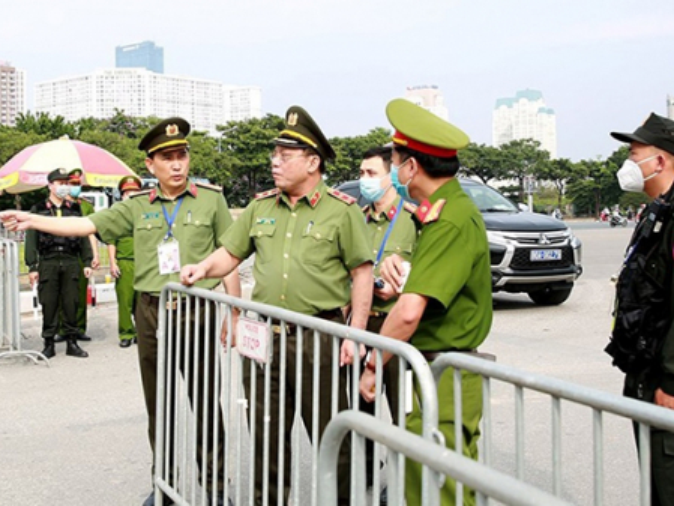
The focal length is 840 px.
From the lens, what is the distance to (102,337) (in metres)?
9.63

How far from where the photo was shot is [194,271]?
3996mm

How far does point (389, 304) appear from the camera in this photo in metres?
4.60

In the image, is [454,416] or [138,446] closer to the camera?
[454,416]

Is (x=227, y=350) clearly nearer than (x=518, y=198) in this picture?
Yes

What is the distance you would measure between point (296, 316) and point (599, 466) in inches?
47.4

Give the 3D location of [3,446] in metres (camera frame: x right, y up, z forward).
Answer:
(-2.12, -1.23, 5.32)

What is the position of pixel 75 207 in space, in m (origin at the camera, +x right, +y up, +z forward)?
(-2.69, 0.46, 8.63)

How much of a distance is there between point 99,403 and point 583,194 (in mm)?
73216

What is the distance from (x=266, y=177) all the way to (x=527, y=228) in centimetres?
5255

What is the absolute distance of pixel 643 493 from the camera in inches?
80.2

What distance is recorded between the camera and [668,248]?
10.3 ft

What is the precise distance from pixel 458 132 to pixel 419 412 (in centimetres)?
104

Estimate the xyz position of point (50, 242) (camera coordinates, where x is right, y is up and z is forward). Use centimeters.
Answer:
(-286, 10, 835)

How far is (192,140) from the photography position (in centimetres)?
5879

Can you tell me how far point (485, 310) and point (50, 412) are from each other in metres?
4.16

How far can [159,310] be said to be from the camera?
4.08 metres

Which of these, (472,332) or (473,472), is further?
(472,332)

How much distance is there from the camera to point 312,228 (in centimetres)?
390

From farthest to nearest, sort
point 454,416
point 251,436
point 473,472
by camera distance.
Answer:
point 251,436 → point 454,416 → point 473,472

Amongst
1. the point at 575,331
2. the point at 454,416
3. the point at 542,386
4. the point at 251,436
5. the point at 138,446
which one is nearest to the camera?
the point at 542,386

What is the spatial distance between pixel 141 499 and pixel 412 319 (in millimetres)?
2213

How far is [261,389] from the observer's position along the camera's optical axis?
3668 mm
